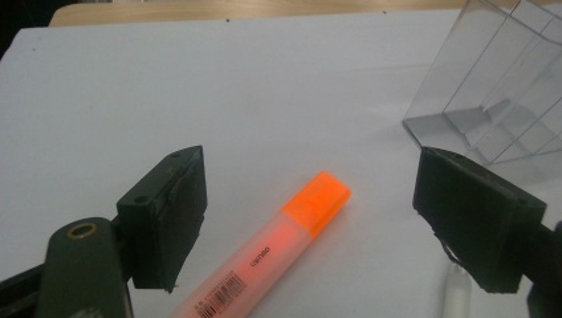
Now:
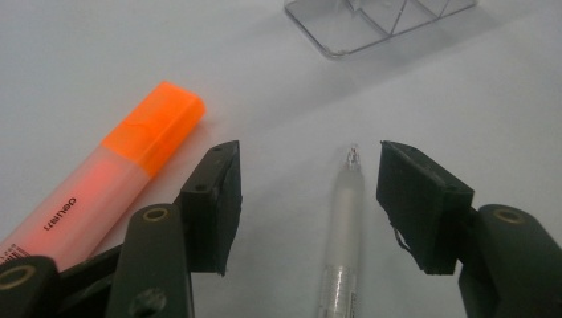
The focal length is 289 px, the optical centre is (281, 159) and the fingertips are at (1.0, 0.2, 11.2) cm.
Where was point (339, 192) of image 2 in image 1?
[449, 289]
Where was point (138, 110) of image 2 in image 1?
[307, 189]
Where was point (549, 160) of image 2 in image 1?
out of view
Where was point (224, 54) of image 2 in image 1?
[356, 152]
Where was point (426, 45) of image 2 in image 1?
[520, 177]
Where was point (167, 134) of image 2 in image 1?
[328, 211]
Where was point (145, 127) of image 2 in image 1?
[312, 204]
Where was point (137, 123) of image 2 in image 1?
[306, 200]
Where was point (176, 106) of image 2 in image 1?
[333, 191]
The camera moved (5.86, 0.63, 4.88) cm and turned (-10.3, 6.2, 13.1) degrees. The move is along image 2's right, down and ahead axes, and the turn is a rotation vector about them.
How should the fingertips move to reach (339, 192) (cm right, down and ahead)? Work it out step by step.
Same point in image 1: (449, 289)
Lens distortion: small
With the camera's turn undone = (449, 289) rotated by (10.3, -6.2, -13.1) degrees = (419, 193)
Parallax in x = 419 - 339 = 80 px
Pixels from centre = 419 - 281 = 138 px
Depth = (focal length · move right - pixels from centre · move ahead) / parallax = (289 · 5.86 - 138 · 4.88) / 80 = (1693.54 - 673.44) / 80 = 1020.1 / 80 = 12.8 cm
Right of the camera = (x - centre x) · depth / focal length = (339 - 281) · 12.8 / 289 = 2.6 cm
Down from the camera = (y - centre y) · depth / focal length = (192 - 159) · 12.8 / 289 = 1.5 cm
Offset = (right, down, depth) - fingertips = (2.6, 1.5, 12.8) - (1.0, 0.2, 11.2) = (1.6, 1.3, 1.6) cm
Between the fingers? maybe
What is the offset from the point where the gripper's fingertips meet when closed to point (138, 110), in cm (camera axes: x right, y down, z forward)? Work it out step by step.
Same point in image 1: (307, 189)
Lens distortion: small
With the camera's turn undone = (307, 189) rotated by (10.3, -6.2, -13.1) degrees = (276, 134)
Parallax in x = 276 - 138 = 138 px
Pixels from centre = 276 - 281 = -5 px
Depth = (focal length · move right - pixels from centre · move ahead) / parallax = (289 · 5.86 - (-5) · 4.88) / 138 = (1693.54 - (-24.4)) / 138 = 1717.94 / 138 = 12.4 cm
Right of the camera = (x - centre x) · depth / focal length = (138 - 281) · 12.4 / 289 = -6.1 cm
Down from the camera = (y - centre y) · depth / focal length = (110 - 159) · 12.4 / 289 = -2.1 cm
Offset = (right, down, depth) - fingertips = (-6.1, -2.1, 12.4) - (1.0, 0.2, 11.2) = (-7.1, -2.3, 1.2) cm
Between the fingers? no
